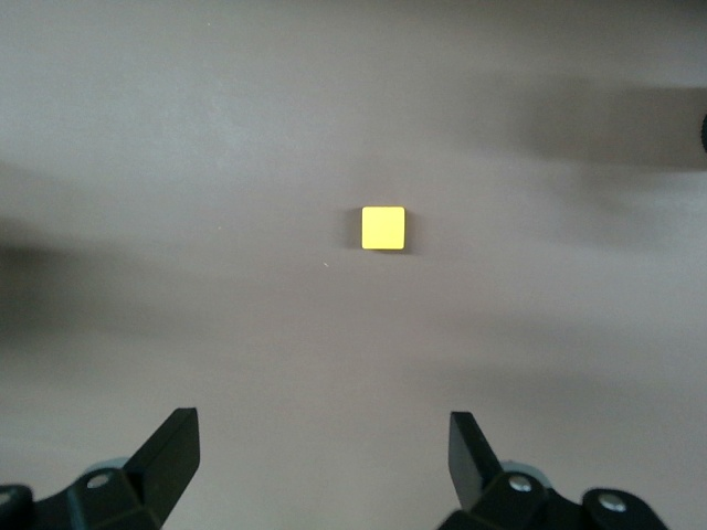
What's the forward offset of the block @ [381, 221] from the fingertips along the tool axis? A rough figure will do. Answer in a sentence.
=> I'd say 355 mm.
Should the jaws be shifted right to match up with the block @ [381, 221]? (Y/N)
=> Y
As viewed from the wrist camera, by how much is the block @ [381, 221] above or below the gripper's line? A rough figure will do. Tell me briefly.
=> 73 mm up.
